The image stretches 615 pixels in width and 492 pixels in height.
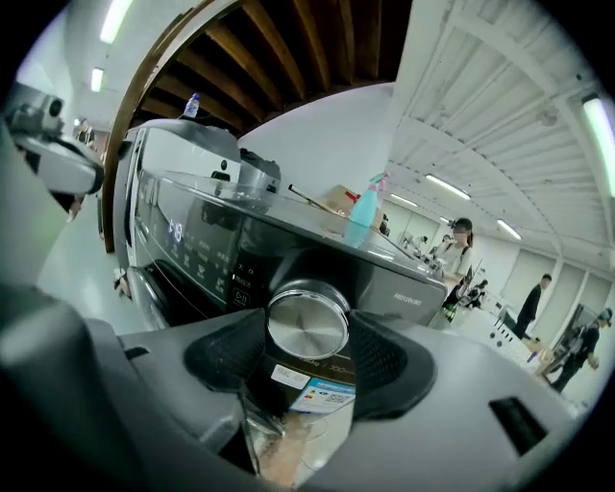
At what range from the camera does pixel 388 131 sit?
1323 mm

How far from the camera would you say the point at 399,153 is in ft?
8.681

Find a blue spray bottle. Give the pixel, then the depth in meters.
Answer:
[363,216], 0.475 meters

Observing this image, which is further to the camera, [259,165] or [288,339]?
[259,165]

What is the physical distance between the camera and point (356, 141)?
135.4 cm

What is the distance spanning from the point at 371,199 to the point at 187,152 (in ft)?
2.331

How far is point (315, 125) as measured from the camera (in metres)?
1.346

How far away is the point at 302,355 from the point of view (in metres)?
0.113

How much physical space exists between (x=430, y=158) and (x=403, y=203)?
343.6cm

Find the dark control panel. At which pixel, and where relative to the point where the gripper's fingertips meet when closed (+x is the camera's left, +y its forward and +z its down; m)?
(193, 240), offset (0.111, 0.020, -0.053)

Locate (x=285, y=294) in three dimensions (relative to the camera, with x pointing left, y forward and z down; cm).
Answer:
(1.7, 10.7, 4.1)

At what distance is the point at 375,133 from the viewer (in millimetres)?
1308

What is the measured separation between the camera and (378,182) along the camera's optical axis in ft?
1.466

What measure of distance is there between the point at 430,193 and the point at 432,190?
0.330 meters

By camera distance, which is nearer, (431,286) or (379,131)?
(431,286)

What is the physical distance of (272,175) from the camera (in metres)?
1.200

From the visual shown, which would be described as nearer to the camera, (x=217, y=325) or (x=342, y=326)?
(x=217, y=325)

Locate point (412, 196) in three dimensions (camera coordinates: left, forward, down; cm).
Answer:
(-395.1, 471.6, -169.7)

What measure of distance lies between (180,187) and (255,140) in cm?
188.9
